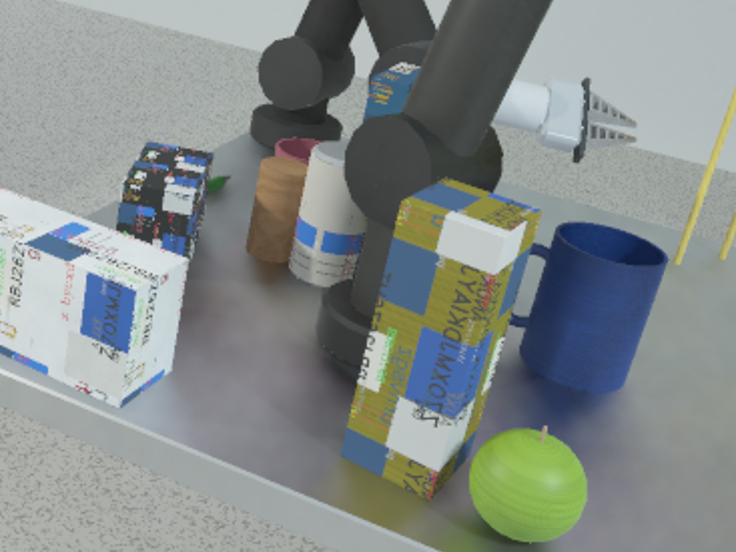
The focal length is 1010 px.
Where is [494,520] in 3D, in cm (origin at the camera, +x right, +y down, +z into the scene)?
(7.3, 14.6, 63.1)

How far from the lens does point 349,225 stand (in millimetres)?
891

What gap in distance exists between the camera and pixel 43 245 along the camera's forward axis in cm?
66.0

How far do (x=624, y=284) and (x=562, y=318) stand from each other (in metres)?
0.055

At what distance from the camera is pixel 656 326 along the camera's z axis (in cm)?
100.5

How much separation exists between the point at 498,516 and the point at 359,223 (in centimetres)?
34.0

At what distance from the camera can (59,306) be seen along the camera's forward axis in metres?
0.662

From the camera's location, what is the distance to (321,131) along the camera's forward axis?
125.6 centimetres

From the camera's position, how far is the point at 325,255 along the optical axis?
2.954 feet

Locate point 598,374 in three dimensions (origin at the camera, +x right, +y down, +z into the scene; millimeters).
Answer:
(180, 77, 846)

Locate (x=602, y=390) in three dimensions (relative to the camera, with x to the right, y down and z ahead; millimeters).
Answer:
(185, 91, 855)

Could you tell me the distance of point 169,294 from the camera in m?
0.683

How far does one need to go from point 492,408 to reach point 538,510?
17.9 cm

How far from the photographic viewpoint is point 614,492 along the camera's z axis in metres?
0.725

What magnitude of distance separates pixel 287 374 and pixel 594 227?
29.9 centimetres

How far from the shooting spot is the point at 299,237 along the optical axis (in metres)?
0.910
